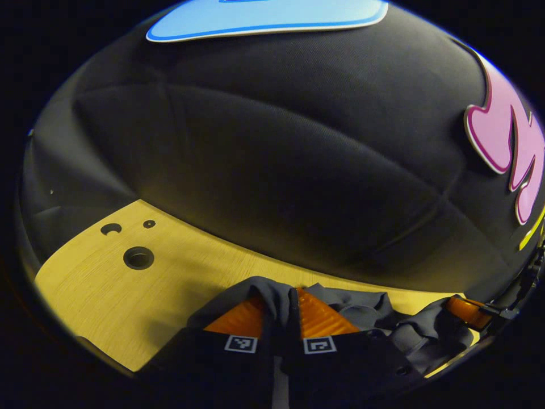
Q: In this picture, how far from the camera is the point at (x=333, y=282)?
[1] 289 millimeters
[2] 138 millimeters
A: 1
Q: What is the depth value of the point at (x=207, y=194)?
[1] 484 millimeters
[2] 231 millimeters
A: 2
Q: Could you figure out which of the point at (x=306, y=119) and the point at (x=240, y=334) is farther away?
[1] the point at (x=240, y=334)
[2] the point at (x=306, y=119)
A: 2
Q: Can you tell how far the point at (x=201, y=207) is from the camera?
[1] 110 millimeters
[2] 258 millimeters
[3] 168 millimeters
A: 2
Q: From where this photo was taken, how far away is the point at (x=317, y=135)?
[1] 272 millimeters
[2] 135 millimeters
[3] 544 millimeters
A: 2
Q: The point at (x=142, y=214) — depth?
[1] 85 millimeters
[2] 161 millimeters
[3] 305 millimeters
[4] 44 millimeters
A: 3
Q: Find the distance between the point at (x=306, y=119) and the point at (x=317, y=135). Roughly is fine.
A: 18 millimeters
